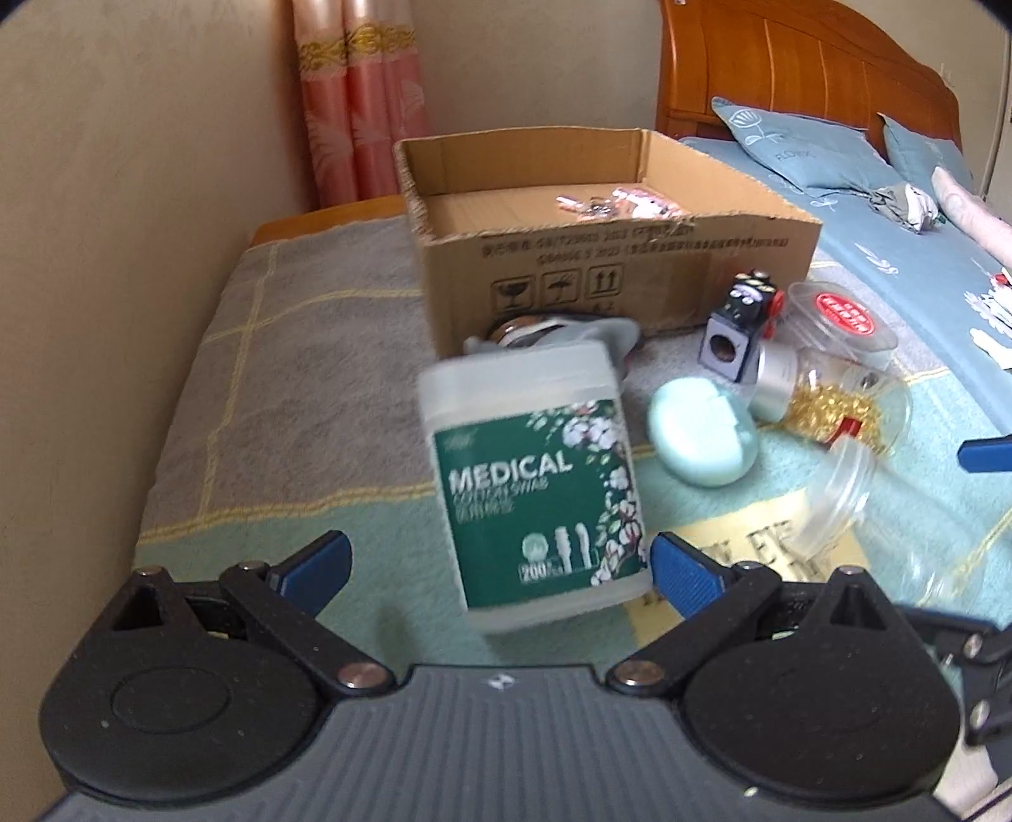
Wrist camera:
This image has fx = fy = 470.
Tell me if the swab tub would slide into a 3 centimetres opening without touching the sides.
no

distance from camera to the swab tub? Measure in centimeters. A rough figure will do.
14

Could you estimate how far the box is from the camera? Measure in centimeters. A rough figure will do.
21

